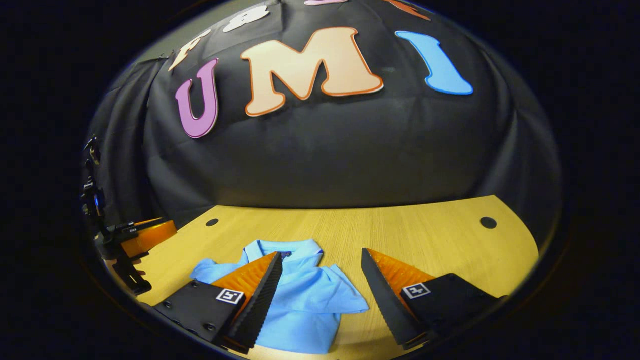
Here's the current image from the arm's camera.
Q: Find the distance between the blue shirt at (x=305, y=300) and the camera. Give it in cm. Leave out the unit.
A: 17.5
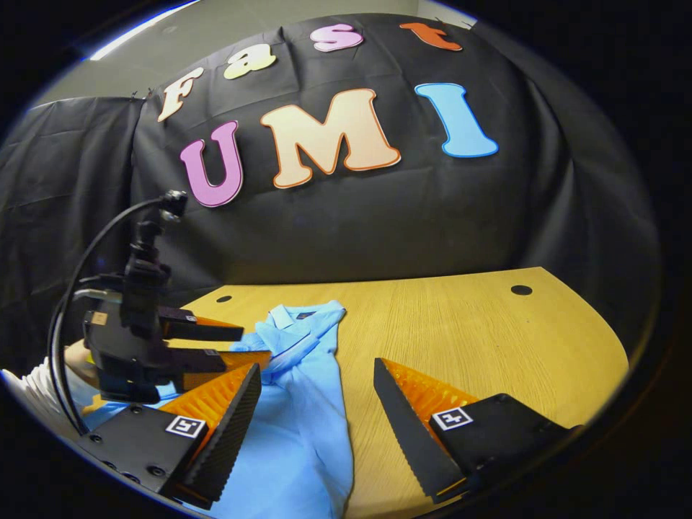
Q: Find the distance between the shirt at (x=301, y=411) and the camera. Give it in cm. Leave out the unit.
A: 21.9
